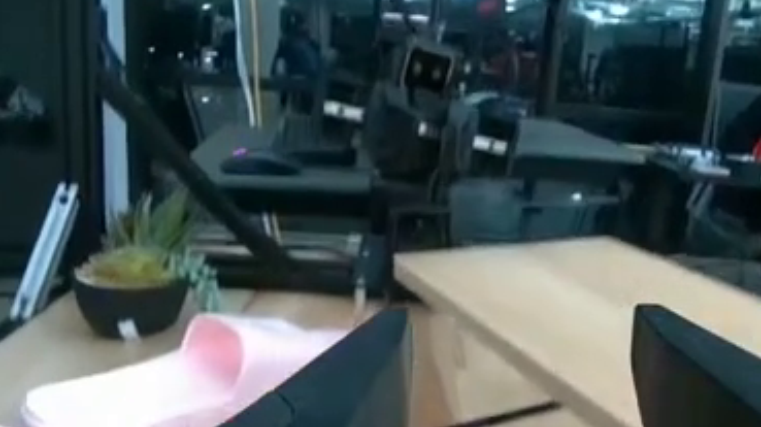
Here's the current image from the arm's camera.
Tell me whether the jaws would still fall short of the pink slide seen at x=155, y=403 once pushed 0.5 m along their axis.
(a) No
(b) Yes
(a) No
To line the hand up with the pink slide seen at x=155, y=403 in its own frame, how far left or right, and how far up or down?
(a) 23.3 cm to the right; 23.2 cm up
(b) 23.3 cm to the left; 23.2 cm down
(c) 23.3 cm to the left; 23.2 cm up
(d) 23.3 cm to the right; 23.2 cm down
(b) 23.3 cm to the left; 23.2 cm down
